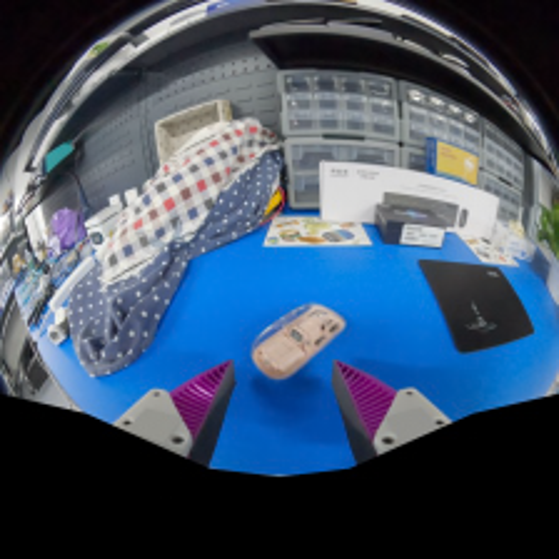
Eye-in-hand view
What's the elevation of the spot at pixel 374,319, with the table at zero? 0.0 cm.
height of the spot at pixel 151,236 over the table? 7.9 cm.
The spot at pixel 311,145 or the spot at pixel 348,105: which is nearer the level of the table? The spot at pixel 311,145.
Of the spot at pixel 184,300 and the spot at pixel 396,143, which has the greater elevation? The spot at pixel 396,143.
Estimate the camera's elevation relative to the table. 20.4 cm.
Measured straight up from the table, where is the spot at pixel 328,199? 5.9 cm.
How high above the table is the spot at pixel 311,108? 27.9 cm.
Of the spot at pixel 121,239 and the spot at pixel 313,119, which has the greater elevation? The spot at pixel 313,119.
